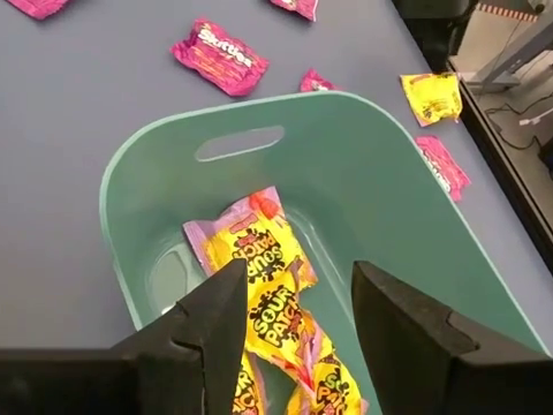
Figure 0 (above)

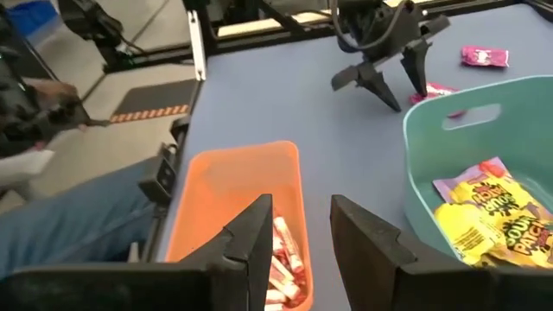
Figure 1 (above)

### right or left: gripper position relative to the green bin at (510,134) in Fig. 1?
Left

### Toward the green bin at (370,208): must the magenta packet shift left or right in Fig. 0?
Left

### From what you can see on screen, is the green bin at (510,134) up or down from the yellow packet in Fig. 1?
Up

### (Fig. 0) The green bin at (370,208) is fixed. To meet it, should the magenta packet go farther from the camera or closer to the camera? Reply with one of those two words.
Closer

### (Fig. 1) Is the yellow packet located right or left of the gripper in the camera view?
Right

